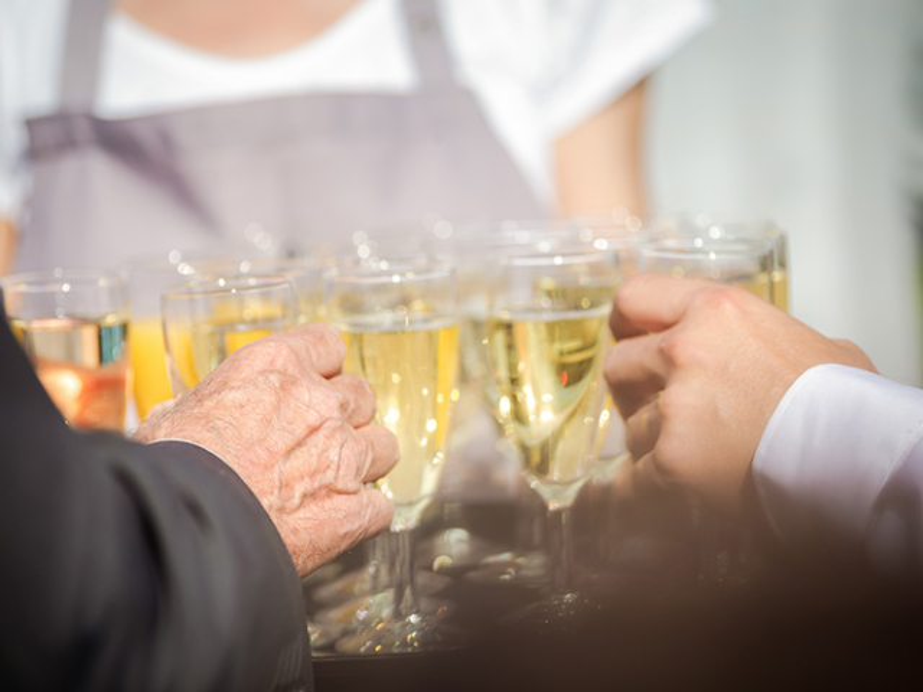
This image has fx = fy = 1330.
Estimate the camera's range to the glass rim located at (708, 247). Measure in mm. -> 635
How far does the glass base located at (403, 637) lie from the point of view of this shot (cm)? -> 56.3
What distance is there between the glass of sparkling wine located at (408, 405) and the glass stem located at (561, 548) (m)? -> 0.096
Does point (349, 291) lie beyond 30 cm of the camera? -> yep
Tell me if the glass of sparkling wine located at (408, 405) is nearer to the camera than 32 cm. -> nope
